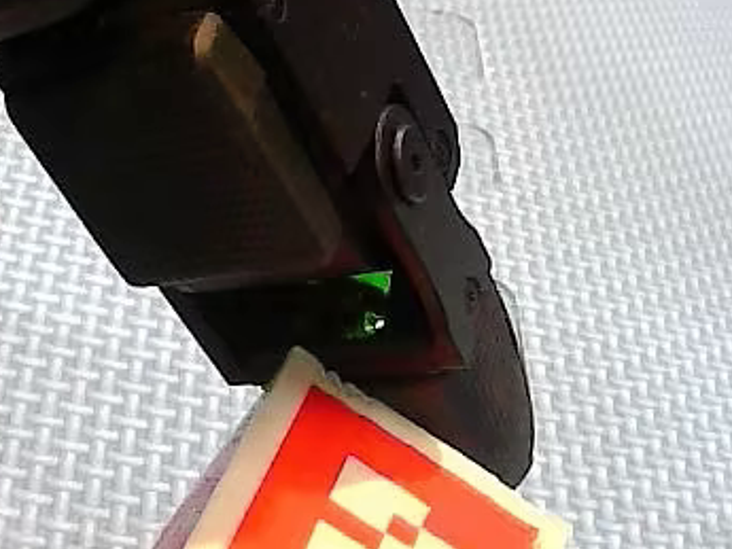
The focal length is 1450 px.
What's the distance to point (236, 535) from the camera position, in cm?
10.6 cm.
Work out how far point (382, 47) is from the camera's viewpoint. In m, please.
0.124 m.
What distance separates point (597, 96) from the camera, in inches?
13.9 in.
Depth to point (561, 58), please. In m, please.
0.366 m.
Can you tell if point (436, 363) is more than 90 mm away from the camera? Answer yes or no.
Yes.
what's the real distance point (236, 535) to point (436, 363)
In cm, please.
3.2 cm.
